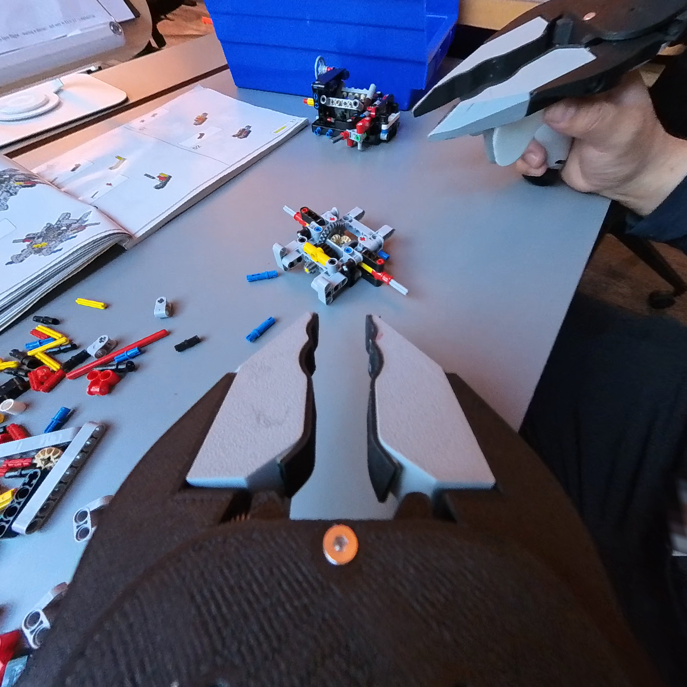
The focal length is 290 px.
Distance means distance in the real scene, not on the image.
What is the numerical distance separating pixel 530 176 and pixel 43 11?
538 mm

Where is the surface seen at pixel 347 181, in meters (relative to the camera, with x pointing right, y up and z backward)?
(0.005, 0.169, -0.300)

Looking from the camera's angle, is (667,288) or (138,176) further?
(667,288)

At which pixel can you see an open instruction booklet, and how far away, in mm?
(149,163), 313 mm

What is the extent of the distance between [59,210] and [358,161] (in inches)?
11.34

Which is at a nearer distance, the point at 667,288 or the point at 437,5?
the point at 437,5

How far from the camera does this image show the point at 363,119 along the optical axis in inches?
12.33

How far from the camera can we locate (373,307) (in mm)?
215

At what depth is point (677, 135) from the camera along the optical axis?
2.066 ft

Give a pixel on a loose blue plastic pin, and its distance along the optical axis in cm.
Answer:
(260, 329), 20.1 cm

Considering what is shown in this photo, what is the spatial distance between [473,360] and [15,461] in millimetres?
273

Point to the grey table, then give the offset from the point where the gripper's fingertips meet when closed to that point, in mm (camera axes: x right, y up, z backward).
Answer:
[464, 260], offset (101, 54, -86)

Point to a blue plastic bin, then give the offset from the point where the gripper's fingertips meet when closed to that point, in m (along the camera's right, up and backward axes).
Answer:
(334, 37), offset (-0.010, 0.348, -0.189)

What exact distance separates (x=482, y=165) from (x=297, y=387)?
13.59 inches

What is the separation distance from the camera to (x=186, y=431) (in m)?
0.075

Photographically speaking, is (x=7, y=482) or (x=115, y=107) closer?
(x=7, y=482)

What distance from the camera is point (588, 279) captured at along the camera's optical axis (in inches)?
44.59

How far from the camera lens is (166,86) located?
1.447ft

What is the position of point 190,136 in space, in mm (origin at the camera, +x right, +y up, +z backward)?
(-183, 247, -345)

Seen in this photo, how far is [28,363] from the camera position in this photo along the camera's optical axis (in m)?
0.188

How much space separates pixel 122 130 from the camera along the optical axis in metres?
0.354
